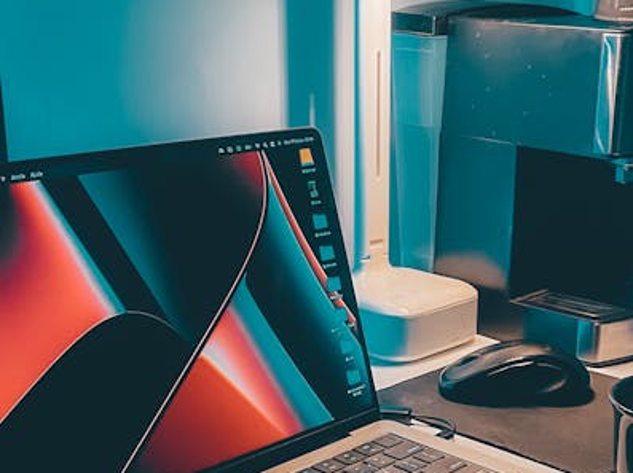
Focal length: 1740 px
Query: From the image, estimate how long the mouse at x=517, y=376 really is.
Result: 9.6cm
